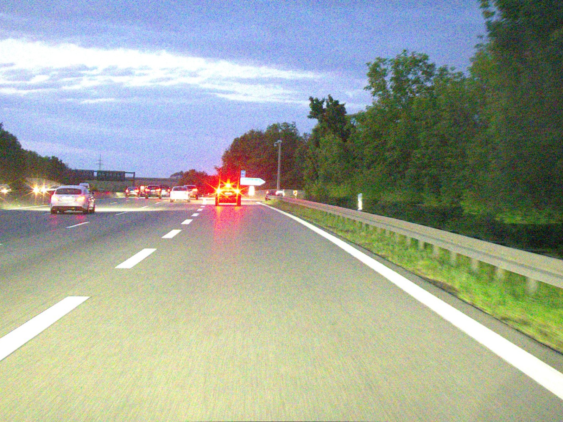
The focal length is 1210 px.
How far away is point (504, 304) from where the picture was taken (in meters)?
15.4

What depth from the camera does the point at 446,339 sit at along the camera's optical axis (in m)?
11.9

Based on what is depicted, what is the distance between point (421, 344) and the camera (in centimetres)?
1161

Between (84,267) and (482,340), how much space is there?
11.5m

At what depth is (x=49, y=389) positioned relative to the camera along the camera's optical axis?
896 cm

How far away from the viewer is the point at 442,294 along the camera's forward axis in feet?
55.0

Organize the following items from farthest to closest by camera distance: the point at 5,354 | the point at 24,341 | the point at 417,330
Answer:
the point at 417,330, the point at 24,341, the point at 5,354

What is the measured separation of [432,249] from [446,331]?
43.3 ft

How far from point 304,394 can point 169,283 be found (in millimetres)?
9843

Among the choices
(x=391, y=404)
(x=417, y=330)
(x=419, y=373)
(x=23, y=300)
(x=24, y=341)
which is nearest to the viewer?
(x=391, y=404)

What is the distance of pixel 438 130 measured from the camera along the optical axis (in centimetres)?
5947

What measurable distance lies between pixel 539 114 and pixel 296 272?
6.89 m

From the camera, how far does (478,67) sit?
177 ft

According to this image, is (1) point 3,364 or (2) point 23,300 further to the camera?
(2) point 23,300

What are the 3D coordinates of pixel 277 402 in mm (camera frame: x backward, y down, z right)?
(-8580, 1351, -30)

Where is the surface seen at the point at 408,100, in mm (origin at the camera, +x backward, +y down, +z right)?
(-64099, -5841, 6766)

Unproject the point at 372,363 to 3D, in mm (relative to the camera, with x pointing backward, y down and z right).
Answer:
(-10362, 1300, 783)

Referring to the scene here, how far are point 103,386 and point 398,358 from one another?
112 inches

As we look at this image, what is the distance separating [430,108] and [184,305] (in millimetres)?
47043

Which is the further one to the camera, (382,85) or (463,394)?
(382,85)

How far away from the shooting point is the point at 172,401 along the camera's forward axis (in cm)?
851

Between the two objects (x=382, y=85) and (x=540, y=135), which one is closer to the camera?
(x=540, y=135)

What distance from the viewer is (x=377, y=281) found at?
18861mm
